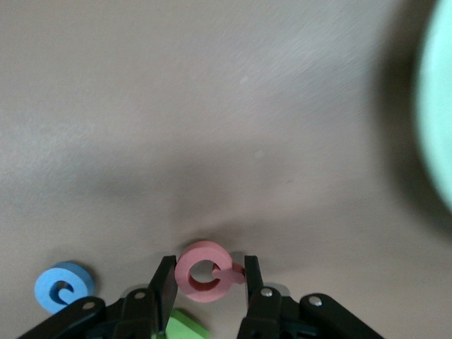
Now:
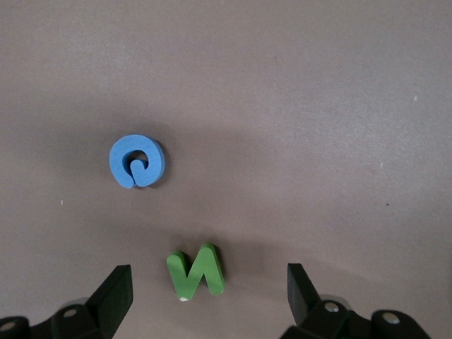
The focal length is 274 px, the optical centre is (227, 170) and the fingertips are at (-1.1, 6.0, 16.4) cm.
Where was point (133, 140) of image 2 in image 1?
[53, 274]
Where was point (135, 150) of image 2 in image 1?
[57, 282]
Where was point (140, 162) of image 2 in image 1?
[66, 289]
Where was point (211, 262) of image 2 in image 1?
[181, 328]
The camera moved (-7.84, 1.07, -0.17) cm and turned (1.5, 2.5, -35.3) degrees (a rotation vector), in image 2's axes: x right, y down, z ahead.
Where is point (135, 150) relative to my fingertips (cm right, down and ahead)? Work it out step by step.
Same point in image 1: (57, 282)
Lens distortion: small
Corrected for the turn = (57, 282) rotated by (-1.5, -2.5, 35.3) degrees = (2, 166)
Disparity in x = 2 - 135 = -133 px
Pixels from centre = 2 - 227 = -225 px
Depth = (focal length × move right - pixels from centre × move ahead) / disparity = (274 × (-7.84) - (-225) × (-0.17)) / (-133) = (-2148.16 - 38.25) / (-133) = -2186.41 / (-133) = 16.4 cm
Right of the camera = (x - centre x) × depth / focal length = (135 - 227) × 16.4 / 274 = -5.5 cm
Down from the camera = (y - centre y) × depth / focal length = (150 - 170) × 16.4 / 274 = -1.2 cm
Offset = (right, down, depth) - fingertips = (-5.5, -1.2, 16.4) - (-1.1, 6.0, 16.4) = (-4.4, -7.2, 0.0) cm
Between the fingers? no
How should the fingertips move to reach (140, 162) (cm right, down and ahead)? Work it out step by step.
Same point in image 1: (66, 289)
Lens distortion: small
Corrected for the turn = (66, 289) rotated by (-1.5, -2.5, 35.3) degrees = (6, 177)
Disparity in x = 6 - 140 = -134 px
Pixels from centre = 6 - 227 = -221 px
Depth = (focal length × move right - pixels from centre × move ahead) / disparity = (274 × (-7.84) - (-221) × (-0.17)) / (-134) = (-2148.16 - 37.57) / (-134) = -2185.73 / (-134) = 16.3 cm
Right of the camera = (x - centre x) × depth / focal length = (140 - 227) × 16.3 / 274 = -5.2 cm
Down from the camera = (y - centre y) × depth / focal length = (162 - 170) × 16.3 / 274 = -0.5 cm
Offset = (right, down, depth) - fingertips = (-5.2, -0.5, 16.3) - (-1.1, 6.0, 16.4) = (-4.1, -6.5, -0.1) cm
Between the fingers? no
